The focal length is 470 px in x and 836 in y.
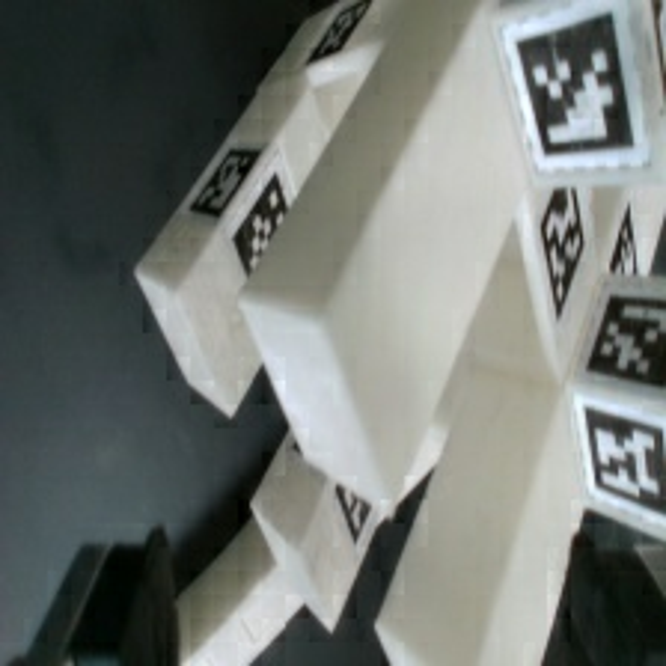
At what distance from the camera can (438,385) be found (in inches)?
4.29

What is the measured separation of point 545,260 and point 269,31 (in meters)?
0.117

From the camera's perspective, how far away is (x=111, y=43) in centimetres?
17.9

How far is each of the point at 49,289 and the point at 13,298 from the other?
0.014 metres

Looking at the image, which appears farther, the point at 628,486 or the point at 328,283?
the point at 628,486

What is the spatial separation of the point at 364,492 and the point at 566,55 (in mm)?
72

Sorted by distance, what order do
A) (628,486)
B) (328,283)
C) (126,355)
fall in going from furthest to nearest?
(126,355) → (628,486) → (328,283)

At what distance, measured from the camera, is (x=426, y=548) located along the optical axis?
0.149 meters

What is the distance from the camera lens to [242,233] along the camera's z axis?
0.526 feet

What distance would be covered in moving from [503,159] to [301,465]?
4.49 inches

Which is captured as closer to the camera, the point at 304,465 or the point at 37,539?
the point at 304,465

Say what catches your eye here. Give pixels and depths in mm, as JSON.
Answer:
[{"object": "chair", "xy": [388, 298], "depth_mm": 98}]

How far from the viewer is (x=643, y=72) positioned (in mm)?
100

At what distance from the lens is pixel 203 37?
0.185 meters

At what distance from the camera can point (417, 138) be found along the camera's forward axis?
0.334 feet

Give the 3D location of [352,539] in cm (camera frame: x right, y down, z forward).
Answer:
(0.6, 5.1, 20.1)

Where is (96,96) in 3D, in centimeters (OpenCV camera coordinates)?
(-9.3, -5.0, 18.2)

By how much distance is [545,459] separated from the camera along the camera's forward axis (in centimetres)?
14.6
